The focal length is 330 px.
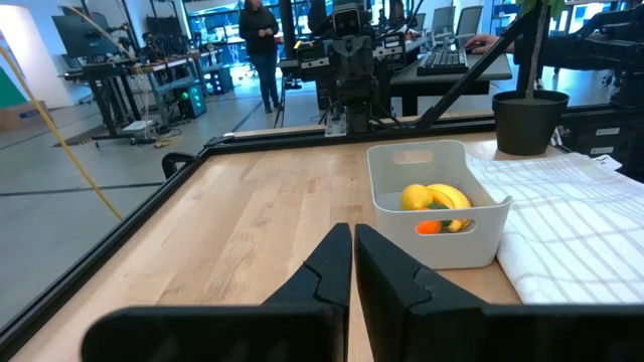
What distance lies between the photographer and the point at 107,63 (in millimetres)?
4184

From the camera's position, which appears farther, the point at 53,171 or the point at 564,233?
the point at 53,171

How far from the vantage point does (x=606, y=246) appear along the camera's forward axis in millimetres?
347

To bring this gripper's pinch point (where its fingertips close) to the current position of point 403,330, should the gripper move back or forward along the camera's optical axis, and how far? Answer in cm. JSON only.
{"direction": "back", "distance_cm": 4.7}

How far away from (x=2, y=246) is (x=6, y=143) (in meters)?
4.113

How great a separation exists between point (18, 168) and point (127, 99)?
1.707 meters

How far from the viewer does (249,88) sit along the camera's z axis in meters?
6.193

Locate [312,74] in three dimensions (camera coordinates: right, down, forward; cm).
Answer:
(-2.3, -20.4, 60.5)

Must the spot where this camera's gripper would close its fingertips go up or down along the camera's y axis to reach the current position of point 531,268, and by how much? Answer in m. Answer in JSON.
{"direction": "down", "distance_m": 0.065}

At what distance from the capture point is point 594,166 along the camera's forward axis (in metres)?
0.507

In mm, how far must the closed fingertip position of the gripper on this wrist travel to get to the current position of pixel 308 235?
347

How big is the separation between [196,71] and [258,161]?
5.374 m

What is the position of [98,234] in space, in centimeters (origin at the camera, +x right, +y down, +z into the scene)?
(-165.8, 36.8, 236.2)

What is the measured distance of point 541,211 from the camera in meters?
0.407

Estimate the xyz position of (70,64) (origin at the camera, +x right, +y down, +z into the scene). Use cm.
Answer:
(-378.3, -178.7, 480.4)

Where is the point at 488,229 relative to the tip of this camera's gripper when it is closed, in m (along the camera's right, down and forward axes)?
(0.157, 0.027, 0.221)

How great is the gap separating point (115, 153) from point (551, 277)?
483.5 centimetres

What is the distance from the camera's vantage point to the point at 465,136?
72.8 centimetres

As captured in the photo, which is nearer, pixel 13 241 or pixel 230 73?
pixel 13 241

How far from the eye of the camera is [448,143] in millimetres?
476

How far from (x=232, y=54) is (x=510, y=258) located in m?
6.133

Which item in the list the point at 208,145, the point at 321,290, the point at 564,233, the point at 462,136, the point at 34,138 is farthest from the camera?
the point at 34,138

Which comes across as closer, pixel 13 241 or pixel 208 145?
pixel 208 145

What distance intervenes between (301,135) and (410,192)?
1.465 ft

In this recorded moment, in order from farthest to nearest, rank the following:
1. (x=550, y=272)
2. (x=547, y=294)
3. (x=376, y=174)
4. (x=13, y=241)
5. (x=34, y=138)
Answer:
(x=34, y=138) > (x=13, y=241) > (x=376, y=174) > (x=550, y=272) > (x=547, y=294)

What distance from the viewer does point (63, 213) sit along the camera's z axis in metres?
2.736

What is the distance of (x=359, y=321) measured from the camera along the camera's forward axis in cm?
31.4
